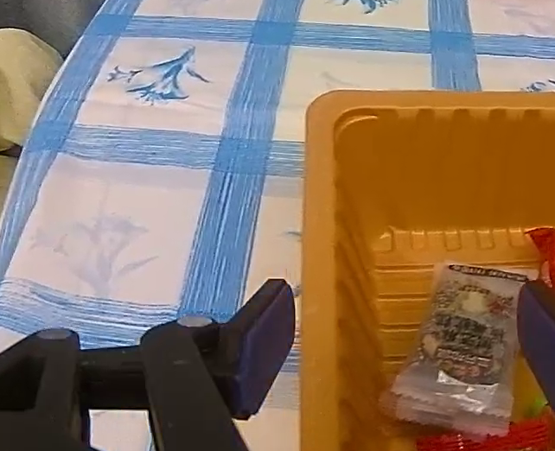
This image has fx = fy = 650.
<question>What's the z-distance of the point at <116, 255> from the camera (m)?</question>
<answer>Somewhere near 0.310 m.</answer>
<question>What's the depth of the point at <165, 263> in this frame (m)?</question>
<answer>0.307 m or so.</answer>
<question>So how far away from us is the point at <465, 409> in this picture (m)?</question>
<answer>0.216 m or so.</answer>
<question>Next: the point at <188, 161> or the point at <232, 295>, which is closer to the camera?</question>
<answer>the point at <232, 295></answer>
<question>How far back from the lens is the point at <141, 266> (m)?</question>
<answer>Approximately 0.307 m.</answer>
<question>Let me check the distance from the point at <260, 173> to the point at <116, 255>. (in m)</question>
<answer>Roughly 0.087 m in a straight line.</answer>
